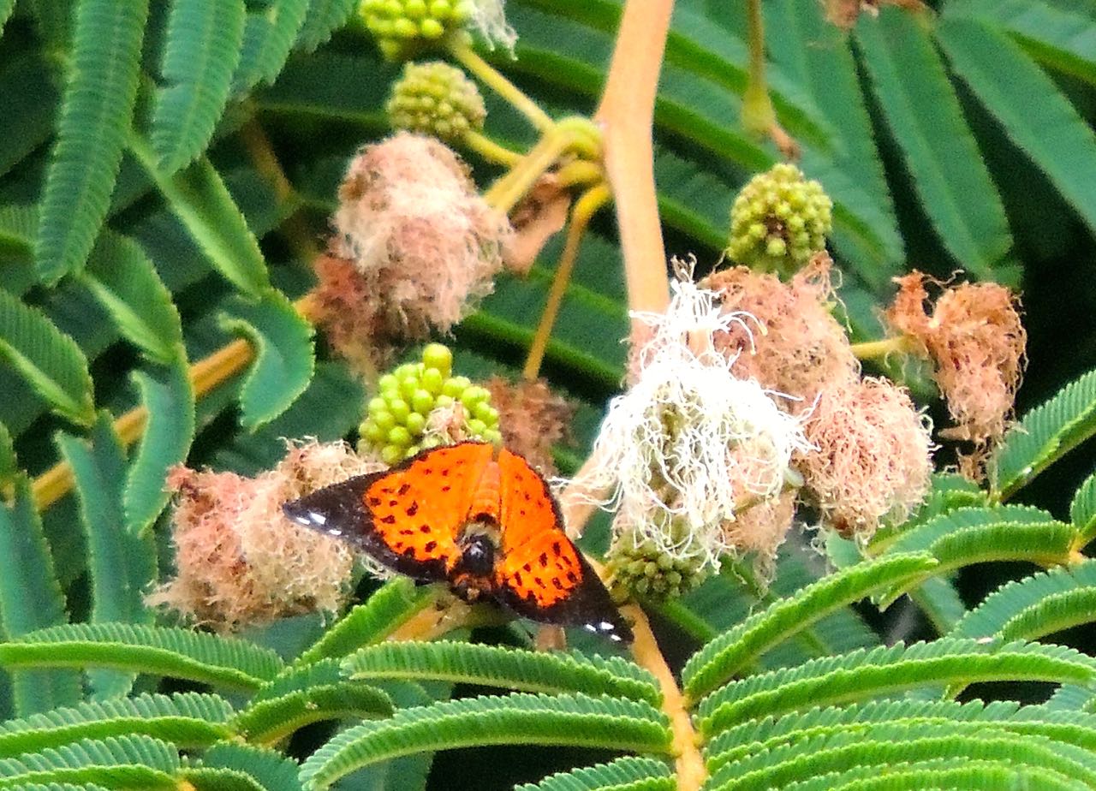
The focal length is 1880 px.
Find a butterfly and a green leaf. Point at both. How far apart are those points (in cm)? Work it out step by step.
Butterfly: pixel (469, 533), depth ≈ 15.8 cm
Green leaf: pixel (491, 728), depth ≈ 14.3 cm
Offset across the image ≈ 1.4 cm
Depth offset = 15.8 - 14.3 = 1.5 cm
Distance = sqrt(offset across the image^2 + depth offset^2) = sqrt(1.4^2 + 1.5^2) = 2.1 cm
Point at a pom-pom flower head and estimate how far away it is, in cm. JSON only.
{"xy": [688, 439], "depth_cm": 15.7}
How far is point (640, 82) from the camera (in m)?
0.193
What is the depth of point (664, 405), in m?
0.158
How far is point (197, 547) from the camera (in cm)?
16.9
